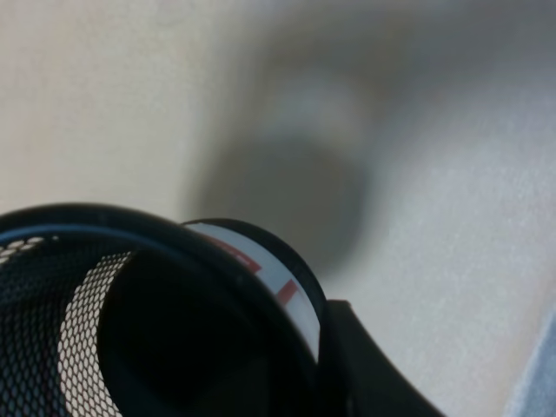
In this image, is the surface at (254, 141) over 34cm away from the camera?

No.

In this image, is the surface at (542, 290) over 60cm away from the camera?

No.

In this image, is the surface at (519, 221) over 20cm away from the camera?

Yes.

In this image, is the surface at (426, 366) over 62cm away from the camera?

No.

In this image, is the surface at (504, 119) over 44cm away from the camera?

No.

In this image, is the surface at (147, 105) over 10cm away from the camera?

Yes.

